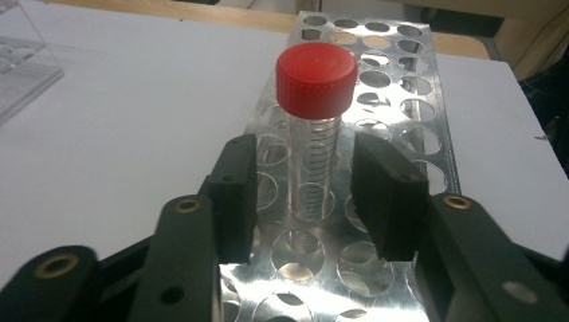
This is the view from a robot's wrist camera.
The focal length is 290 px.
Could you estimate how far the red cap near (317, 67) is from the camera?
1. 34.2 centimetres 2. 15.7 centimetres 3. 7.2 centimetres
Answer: 3. 7.2 centimetres
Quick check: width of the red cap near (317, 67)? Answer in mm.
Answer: 19 millimetres
